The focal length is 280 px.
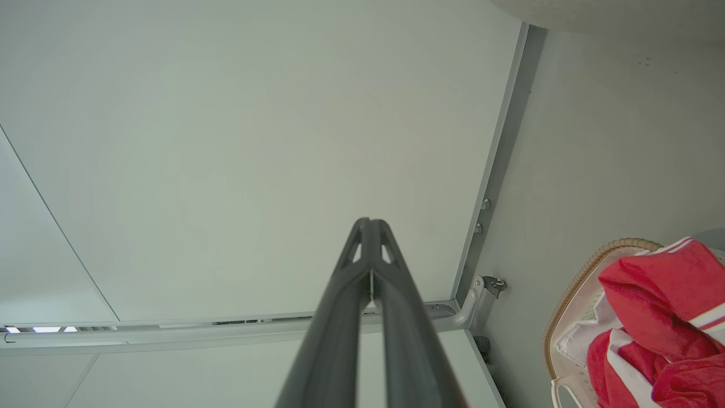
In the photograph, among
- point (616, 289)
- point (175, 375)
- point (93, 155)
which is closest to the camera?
point (616, 289)

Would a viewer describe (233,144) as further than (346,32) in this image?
Yes

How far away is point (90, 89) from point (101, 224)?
36.7 centimetres

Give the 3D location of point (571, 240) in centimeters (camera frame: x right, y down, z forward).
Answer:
(43.8, 7.7, 57.9)

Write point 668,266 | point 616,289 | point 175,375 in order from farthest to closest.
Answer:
point 175,375
point 616,289
point 668,266

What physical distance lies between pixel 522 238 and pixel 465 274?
34.4 centimetres

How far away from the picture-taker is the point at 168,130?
24.82 inches

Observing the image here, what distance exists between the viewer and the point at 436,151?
726 mm

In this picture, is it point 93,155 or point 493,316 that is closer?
point 93,155

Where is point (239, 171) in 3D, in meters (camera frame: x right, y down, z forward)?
(-0.310, -0.081, 0.700)

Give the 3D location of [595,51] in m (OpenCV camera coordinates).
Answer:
(0.435, -0.285, 0.504)

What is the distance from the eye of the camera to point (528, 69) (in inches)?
26.21

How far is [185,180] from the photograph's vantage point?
694 millimetres

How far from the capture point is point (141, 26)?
52.9 cm

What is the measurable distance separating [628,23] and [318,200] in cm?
65.8

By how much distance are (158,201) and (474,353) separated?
3.234 ft

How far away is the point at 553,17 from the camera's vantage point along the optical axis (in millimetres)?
289

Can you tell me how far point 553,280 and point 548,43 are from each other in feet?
1.77

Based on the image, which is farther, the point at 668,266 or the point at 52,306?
the point at 52,306

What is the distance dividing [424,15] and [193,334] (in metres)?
1.06

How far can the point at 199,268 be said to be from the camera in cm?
84.7

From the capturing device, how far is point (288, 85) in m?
0.62

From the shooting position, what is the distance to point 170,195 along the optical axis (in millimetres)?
714
